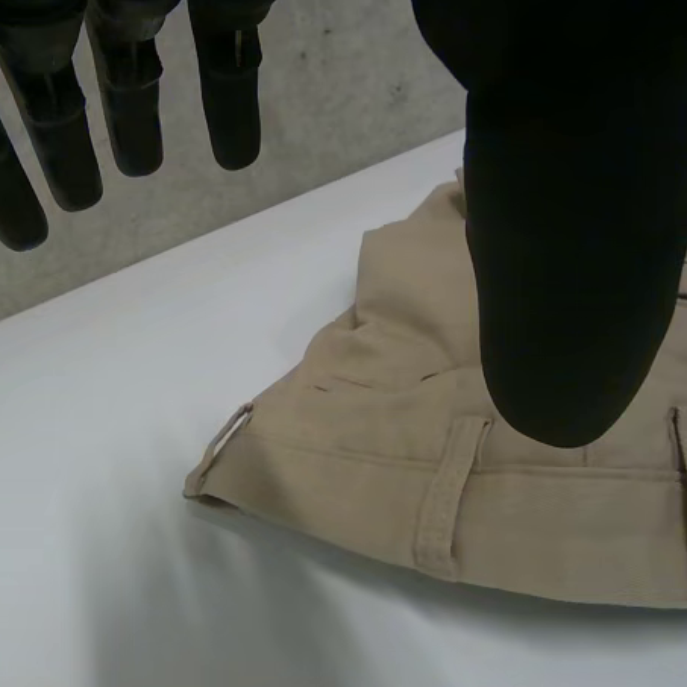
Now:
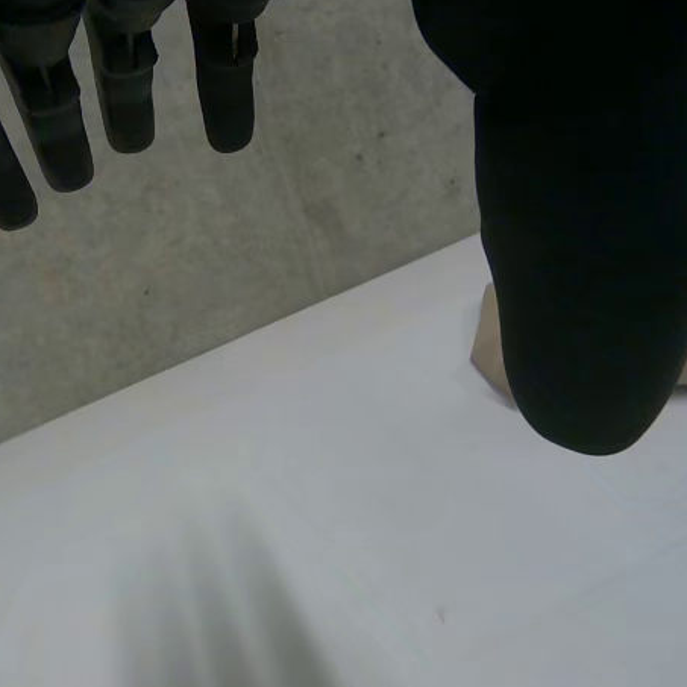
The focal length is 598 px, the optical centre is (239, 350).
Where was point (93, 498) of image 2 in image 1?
[10, 405]
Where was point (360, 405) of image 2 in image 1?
[290, 310]
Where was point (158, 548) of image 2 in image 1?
[74, 451]
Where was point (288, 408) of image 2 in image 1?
[218, 315]
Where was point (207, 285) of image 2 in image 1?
[138, 191]
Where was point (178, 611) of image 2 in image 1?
[89, 511]
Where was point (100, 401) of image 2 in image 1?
[26, 312]
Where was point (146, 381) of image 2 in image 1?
[74, 292]
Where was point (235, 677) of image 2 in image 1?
[143, 571]
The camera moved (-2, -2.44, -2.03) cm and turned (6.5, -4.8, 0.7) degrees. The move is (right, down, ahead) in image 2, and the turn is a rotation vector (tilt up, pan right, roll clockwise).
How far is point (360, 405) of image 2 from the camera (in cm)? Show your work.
Match in image 1: (290, 310)
Lens distortion: small
Without the rotation = (290, 310) rotated by (-6.5, 4.8, -0.7) degrees = (341, 377)
Shift in y = 377 − 405 = -28 px
Pixels from centre = 377 − 350 = 27 px
Depth = (focal length × move down − pixels from centre × move ahead) ÷ shift = (598 × (-2.44) − 27 × (-2.03)) ÷ (-28) = (-1459.12 − (-54.81)) ÷ (-28) = -1404.31 ÷ (-28) = 50.2 cm
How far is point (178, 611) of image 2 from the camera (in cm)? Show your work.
Match in image 1: (89, 511)
Lens distortion: small
Without the rotation = (89, 511) rotated by (-6.5, 4.8, -0.7) degrees = (139, 584)
Shift in x = 139 − 178 = -39 px
Pixels from centre = 139 − 239 = -100 px
Depth = (focal length × move right − pixels from centre × move ahead) ÷ shift = (598 × (-2) − (-100) × (-2.03)) ÷ (-39) = (-1196 − 203) ÷ (-39) = -1399 ÷ (-39) = 35.9 cm
